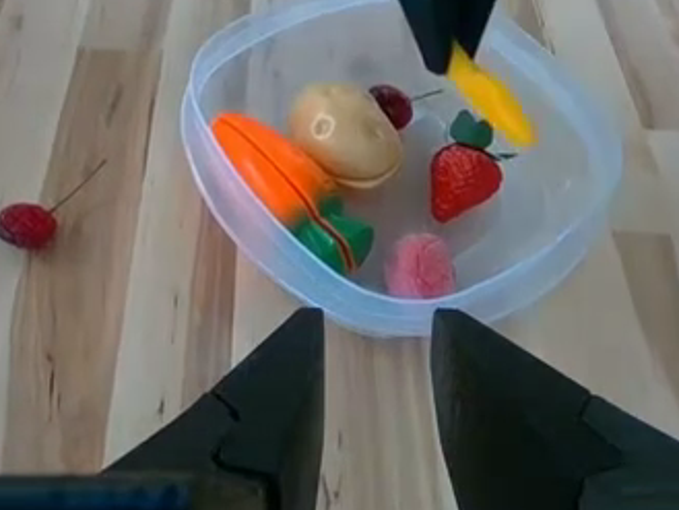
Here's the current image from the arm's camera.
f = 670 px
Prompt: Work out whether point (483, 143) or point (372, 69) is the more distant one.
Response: Point (372, 69)

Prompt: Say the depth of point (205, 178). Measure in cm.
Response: 28.6 cm

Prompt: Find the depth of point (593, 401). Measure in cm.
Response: 7.5 cm

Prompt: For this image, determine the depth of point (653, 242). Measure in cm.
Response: 33.1 cm

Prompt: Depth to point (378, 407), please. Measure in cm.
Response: 26.8 cm

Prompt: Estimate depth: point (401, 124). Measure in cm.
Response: 31.9 cm

